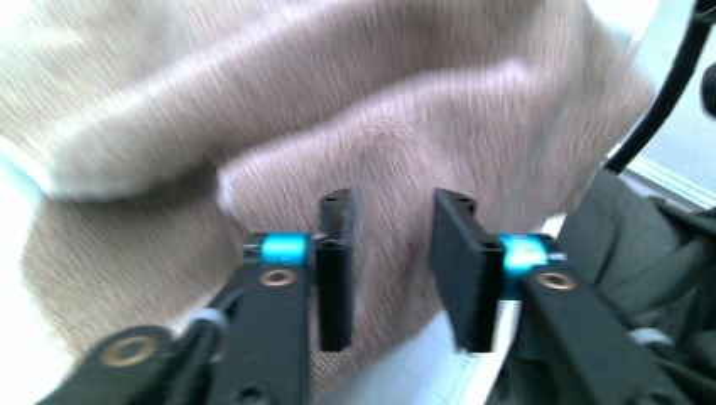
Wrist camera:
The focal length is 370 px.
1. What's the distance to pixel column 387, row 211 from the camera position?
0.121 meters.
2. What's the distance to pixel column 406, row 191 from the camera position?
0.122 meters.
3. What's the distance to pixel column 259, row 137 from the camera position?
0.134 meters.
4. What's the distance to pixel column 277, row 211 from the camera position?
0.118 meters.
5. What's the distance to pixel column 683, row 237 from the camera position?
0.293 meters.
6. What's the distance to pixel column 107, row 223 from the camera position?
0.139 meters.
